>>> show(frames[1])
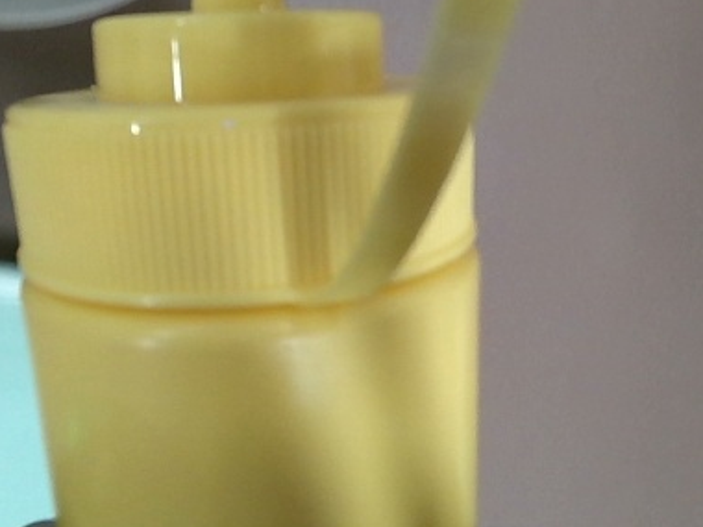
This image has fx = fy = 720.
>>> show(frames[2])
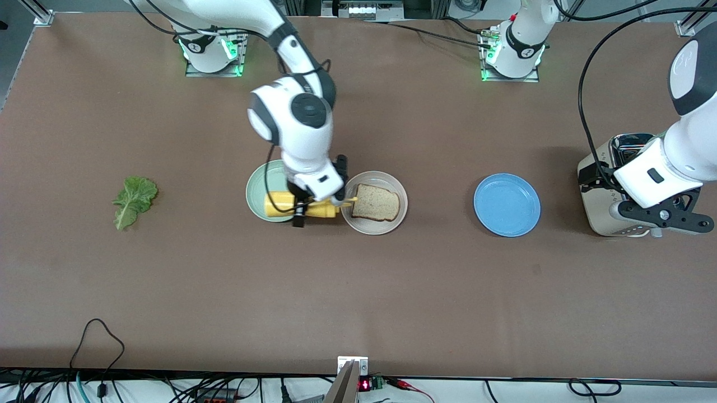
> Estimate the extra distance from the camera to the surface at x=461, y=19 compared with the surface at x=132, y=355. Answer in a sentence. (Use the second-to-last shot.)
The depth gap between the surface at x=132, y=355 and the farther surface at x=461, y=19 is 22.6 centimeters.
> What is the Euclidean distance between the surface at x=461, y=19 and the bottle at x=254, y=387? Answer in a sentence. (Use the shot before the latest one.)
The vector from the surface at x=461, y=19 to the bottle at x=254, y=387 has a length of 26.0 centimeters.
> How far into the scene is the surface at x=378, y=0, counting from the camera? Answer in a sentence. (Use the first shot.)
The surface at x=378, y=0 appears at a camera distance of 28.9 centimeters.
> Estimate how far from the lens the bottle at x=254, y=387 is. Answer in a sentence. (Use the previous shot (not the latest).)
The scene depth at the bottle at x=254, y=387 is 7.2 centimeters.
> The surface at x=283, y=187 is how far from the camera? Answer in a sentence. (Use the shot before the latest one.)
The depth of the surface at x=283, y=187 is 6.7 centimeters.
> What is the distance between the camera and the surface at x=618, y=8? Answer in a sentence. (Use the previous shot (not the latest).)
The surface at x=618, y=8 lies at roughly 31.4 centimeters from the camera.
